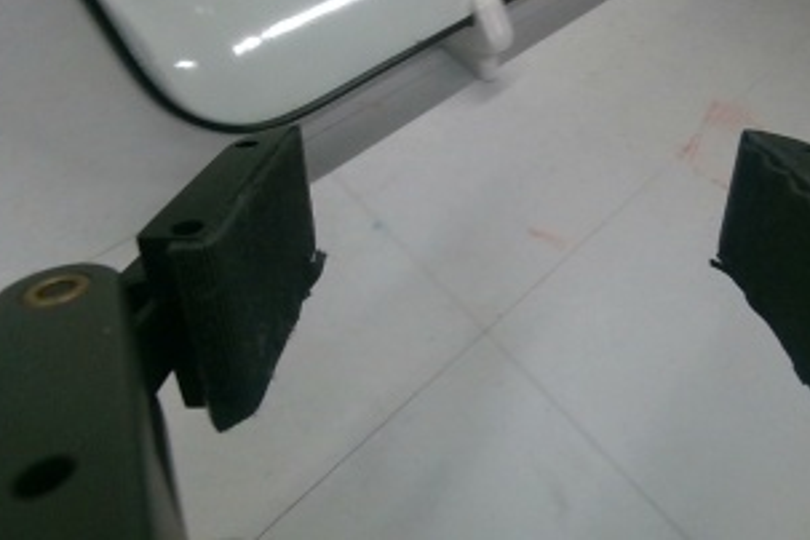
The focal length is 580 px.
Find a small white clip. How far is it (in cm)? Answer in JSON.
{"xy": [477, 44], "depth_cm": 22.3}
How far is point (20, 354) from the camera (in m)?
0.061
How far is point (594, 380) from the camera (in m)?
0.177
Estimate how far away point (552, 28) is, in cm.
26.4
